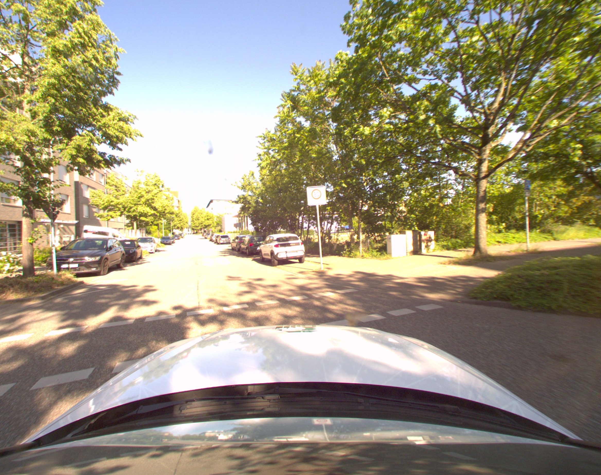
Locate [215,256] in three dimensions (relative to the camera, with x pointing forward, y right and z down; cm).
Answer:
(1813, -626, 136)

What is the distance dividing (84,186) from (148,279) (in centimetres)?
3580

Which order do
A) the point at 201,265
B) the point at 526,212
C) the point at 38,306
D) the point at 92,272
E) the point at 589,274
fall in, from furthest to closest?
1. the point at 526,212
2. the point at 201,265
3. the point at 92,272
4. the point at 38,306
5. the point at 589,274

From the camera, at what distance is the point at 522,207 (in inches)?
837

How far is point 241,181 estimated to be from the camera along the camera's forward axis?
27.5 m

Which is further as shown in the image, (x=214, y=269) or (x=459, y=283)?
(x=214, y=269)

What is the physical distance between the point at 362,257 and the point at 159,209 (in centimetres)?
1725

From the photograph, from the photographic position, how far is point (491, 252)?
991 centimetres

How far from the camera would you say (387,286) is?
260 inches

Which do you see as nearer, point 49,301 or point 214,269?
point 49,301

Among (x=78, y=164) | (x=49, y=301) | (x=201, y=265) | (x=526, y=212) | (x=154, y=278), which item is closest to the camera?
(x=49, y=301)

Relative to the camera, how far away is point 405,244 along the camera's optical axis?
11.4 m

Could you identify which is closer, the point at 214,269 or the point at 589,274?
the point at 589,274

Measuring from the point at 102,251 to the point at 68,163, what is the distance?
4.38 metres

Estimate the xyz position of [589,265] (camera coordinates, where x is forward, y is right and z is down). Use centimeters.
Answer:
(498, 553, 52)

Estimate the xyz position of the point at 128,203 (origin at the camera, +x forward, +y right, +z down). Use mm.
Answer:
(20301, -14481, -2838)

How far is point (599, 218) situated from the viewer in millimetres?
20295

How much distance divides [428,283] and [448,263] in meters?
2.95

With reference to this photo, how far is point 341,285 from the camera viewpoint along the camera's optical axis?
23.0 ft

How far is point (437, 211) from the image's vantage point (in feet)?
41.1

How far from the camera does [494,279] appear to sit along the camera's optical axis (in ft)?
17.7

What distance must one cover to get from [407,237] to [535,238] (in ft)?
32.4

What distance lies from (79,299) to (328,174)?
32.7ft
